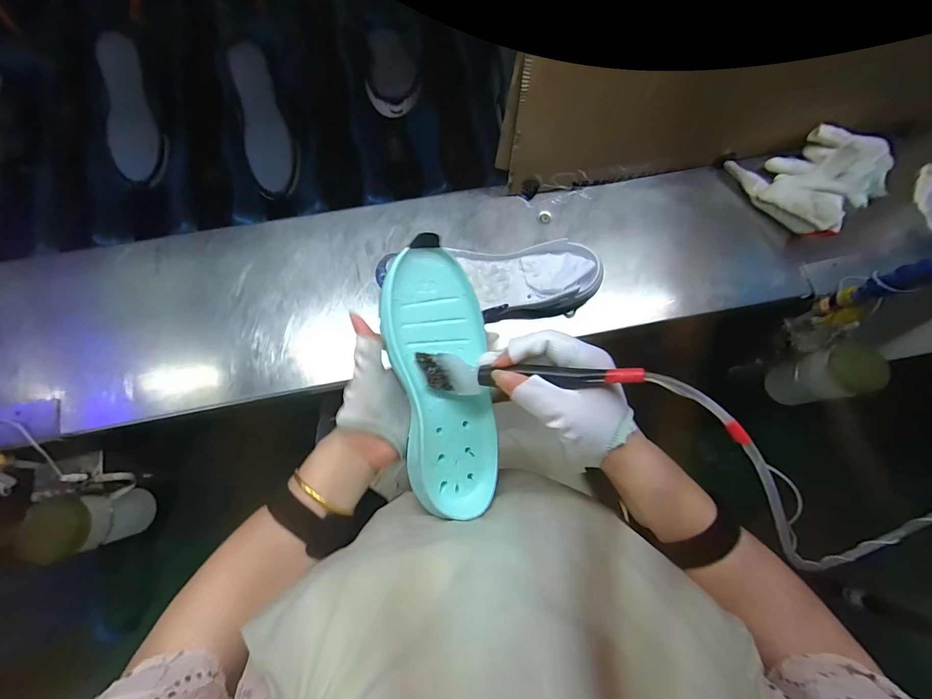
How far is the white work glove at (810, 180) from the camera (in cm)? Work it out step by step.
Opposite edges: (749, 200), (890, 147)
True size ≈ 19.9 cm
Size in pixels = √((890 - 749)² + (200 - 147)²) = 151 px
Focal length ≈ 400 px
Distance = focal length · true size / size in pixels = 400 · 19.9 / 151 = 52.7 cm
